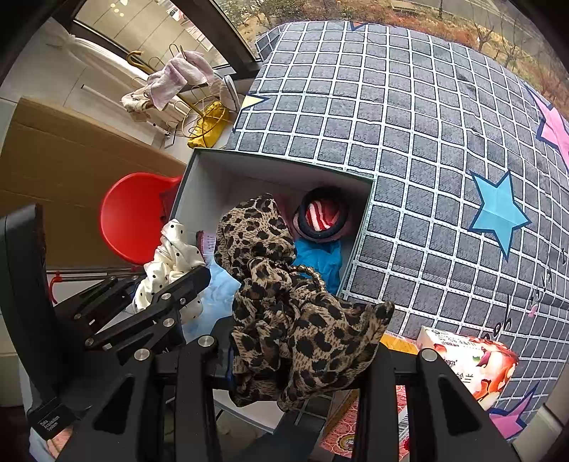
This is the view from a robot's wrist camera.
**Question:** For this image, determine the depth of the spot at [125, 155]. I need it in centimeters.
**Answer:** 61.1 centimeters

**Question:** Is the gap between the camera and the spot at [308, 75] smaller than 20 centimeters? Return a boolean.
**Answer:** false

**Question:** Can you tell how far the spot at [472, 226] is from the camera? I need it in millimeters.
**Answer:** 214 millimeters

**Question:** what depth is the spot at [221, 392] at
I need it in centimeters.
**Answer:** 21.9 centimeters

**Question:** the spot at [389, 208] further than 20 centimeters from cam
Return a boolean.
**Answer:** true

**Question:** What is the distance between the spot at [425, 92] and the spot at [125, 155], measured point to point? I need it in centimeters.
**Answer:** 91.2 centimeters

